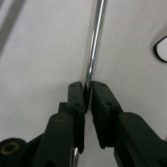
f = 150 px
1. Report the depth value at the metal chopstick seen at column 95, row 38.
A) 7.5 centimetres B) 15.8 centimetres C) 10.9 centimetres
C
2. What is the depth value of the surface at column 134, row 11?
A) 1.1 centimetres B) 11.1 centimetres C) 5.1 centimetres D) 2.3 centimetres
B
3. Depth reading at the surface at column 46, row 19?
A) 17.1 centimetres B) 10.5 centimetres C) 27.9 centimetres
B
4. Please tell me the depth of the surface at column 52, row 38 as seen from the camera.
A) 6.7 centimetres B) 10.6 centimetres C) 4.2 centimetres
B
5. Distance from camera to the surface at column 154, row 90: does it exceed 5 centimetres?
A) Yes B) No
A
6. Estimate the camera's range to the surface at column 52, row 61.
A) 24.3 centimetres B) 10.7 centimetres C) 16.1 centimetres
B
